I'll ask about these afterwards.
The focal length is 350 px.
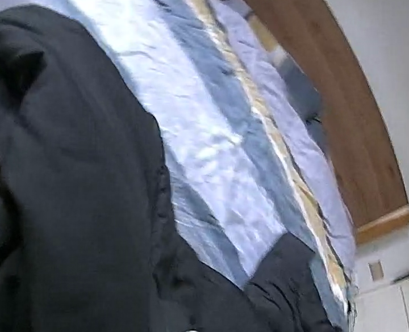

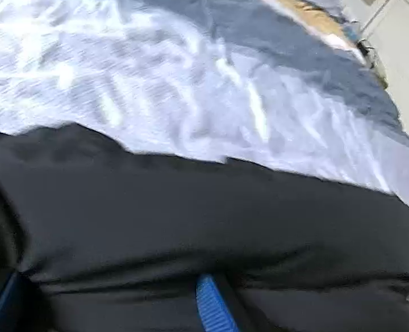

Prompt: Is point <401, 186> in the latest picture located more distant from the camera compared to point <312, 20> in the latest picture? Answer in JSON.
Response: {"result": false}

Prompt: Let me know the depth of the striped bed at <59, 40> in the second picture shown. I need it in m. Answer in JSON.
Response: {"result_m": 0.305}

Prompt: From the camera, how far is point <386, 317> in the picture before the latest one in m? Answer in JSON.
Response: {"result_m": 1.926}

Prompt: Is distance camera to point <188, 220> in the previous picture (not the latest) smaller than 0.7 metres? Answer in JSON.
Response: {"result": true}

